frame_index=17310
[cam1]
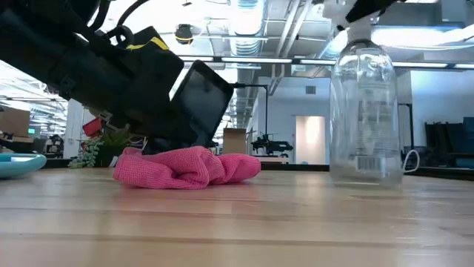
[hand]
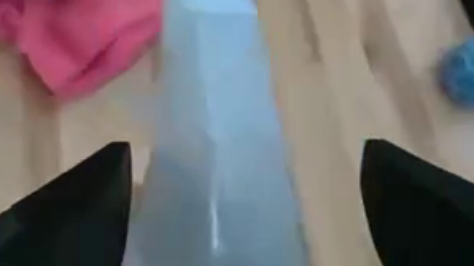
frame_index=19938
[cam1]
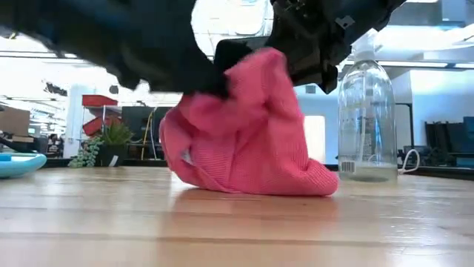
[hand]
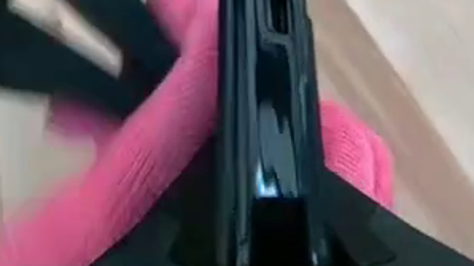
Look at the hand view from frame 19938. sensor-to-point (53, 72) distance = 11.2 cm
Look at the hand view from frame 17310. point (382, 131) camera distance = 44.5 cm
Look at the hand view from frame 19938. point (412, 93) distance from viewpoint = 21.3 cm
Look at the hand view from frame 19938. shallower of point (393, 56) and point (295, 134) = point (295, 134)
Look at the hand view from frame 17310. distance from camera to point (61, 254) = 6.4 cm
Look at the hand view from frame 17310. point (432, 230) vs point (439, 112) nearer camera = point (432, 230)
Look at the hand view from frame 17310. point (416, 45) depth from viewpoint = 50.0 cm
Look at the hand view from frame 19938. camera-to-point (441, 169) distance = 20.0 cm
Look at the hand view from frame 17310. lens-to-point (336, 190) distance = 40.7 cm
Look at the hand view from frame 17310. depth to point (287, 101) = 42.2 cm
